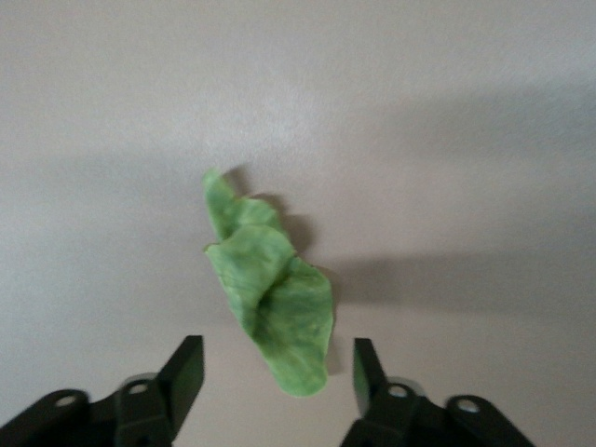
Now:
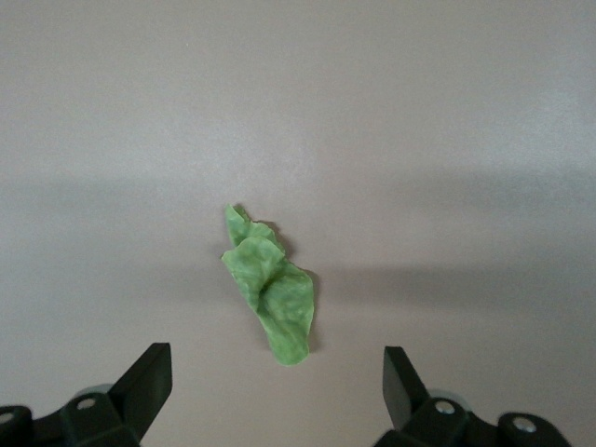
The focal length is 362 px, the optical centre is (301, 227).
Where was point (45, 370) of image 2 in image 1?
[31, 395]
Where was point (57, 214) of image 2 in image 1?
[6, 214]
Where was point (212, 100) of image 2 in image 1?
[164, 32]
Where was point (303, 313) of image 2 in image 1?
[318, 327]
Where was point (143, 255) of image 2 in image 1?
[112, 258]
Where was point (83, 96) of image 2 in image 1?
out of view
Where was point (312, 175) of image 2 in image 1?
[317, 128]
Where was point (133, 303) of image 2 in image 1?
[111, 317]
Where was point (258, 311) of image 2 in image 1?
[254, 336]
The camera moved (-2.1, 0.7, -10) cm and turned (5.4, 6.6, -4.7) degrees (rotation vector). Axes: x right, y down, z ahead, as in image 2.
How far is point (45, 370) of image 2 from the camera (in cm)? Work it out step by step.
Match in image 1: (31, 395)
Lens distortion: small
With the camera's turn undone = (31, 395) rotated by (-5.4, -6.6, 4.7) degrees = (-74, 431)
Parallax in x = -74 - 45 = -119 px
Pixels from centre = -74 - 301 = -375 px
Depth = (focal length · move right - pixels from centre · move ahead) / parallax = (362 · (-2.1) - (-375) · (-10)) / (-119) = (-760.2 - 3750) / (-119) = -4510.2 / (-119) = 37.9 cm
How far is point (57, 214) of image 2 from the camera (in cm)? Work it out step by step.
Match in image 1: (6, 214)
Lens distortion: small
With the camera's turn undone = (6, 214) rotated by (-5.4, -6.6, 4.7) degrees = (-69, 220)
Parallax in x = -69 - 57 = -126 px
Pixels from centre = -69 - 301 = -370 px
Depth = (focal length · move right - pixels from centre · move ahead) / parallax = (362 · (-2.1) - (-370) · (-10)) / (-126) = (-760.2 - 3700) / (-126) = -4460.2 / (-126) = 35.4 cm
